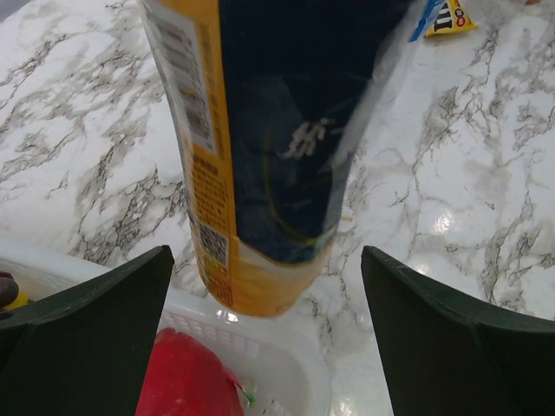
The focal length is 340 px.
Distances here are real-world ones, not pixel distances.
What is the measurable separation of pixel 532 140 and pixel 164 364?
0.441m

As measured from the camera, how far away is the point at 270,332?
20.9 cm

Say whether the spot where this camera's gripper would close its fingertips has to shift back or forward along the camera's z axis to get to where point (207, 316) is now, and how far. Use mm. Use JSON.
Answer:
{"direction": "forward", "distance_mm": 61}

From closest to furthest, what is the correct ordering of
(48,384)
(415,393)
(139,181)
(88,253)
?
(48,384)
(415,393)
(88,253)
(139,181)

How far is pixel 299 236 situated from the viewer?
0.336ft

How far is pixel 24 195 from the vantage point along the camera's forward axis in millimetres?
339

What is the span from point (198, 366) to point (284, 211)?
17.6 cm

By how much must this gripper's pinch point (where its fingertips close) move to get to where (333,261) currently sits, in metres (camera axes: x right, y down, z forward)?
(0.059, 0.029, 0.183)

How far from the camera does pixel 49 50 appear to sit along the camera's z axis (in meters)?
0.399

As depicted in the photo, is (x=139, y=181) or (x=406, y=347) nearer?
(x=406, y=347)

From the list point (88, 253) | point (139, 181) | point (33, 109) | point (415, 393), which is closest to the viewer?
point (415, 393)

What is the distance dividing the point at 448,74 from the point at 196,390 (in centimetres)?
43.3

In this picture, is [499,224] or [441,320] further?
[499,224]

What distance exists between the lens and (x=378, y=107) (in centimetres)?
39.2

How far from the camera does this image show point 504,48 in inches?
16.94

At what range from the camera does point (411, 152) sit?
0.375 meters

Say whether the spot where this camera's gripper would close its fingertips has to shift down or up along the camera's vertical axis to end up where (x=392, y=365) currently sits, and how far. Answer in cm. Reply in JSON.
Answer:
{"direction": "down", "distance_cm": 3.2}

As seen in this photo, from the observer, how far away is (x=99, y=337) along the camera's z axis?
0.302ft

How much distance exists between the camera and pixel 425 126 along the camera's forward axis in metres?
0.386

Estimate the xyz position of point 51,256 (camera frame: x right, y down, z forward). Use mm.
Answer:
(-148, 29, 218)

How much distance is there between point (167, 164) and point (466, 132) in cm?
33.7

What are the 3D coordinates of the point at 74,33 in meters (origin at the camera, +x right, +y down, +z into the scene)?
(-0.251, -0.218, 0.409)

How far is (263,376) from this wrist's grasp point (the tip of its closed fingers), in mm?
144

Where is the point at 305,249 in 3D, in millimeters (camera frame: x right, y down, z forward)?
(8, 12, 109)

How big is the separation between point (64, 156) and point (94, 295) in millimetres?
327

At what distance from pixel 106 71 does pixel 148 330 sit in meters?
0.372

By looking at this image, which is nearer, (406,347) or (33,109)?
(406,347)
